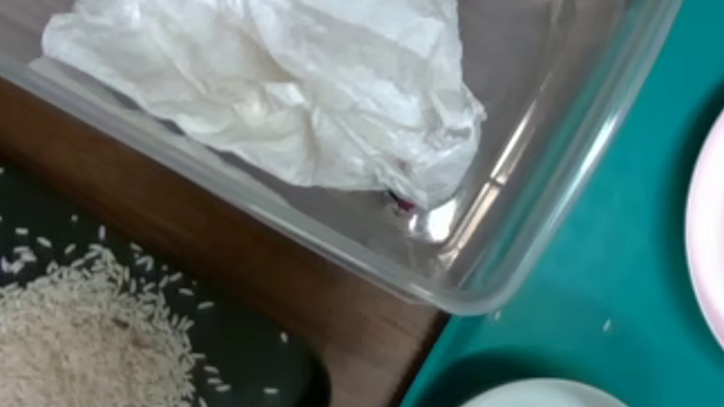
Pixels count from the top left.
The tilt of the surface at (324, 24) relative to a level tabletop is 16 degrees.
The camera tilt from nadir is 1 degree.
